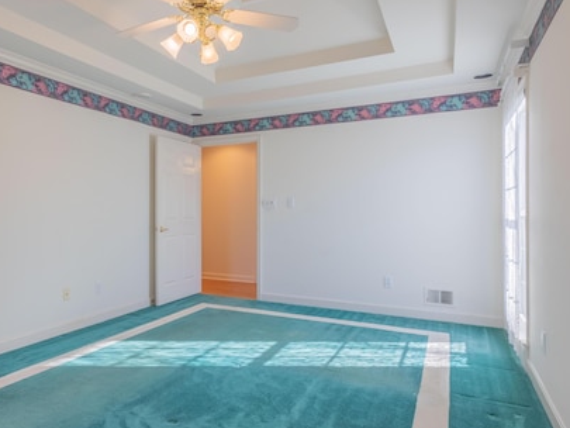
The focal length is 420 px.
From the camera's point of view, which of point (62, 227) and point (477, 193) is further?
point (477, 193)

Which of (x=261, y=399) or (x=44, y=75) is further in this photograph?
(x=44, y=75)

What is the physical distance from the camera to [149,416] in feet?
7.84

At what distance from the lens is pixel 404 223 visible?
16.2 ft

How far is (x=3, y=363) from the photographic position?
300cm

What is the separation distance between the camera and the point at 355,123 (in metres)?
5.11

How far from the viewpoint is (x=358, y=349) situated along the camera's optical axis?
3737 mm

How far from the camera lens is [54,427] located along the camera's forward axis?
219 centimetres

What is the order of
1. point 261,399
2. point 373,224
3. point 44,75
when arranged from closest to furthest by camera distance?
point 261,399, point 44,75, point 373,224

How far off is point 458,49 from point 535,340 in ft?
7.54

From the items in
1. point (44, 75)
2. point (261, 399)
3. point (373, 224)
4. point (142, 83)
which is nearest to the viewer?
point (261, 399)

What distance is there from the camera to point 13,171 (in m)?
3.30

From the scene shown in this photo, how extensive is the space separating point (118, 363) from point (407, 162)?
3.63 metres

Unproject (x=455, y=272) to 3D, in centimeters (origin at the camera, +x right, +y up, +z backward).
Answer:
(177, -62, -476)

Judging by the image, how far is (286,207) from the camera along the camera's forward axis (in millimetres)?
5446

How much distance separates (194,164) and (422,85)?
2978mm

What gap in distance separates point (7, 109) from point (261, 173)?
3.09 metres

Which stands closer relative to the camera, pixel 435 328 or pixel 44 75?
pixel 44 75

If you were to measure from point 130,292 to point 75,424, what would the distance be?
255 cm

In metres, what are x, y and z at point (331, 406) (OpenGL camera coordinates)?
(0.27, -1.19, -2.67)

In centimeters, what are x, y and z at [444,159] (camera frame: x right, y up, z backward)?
(167, 59, -478)

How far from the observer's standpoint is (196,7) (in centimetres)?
229

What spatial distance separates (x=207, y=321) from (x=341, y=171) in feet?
7.74
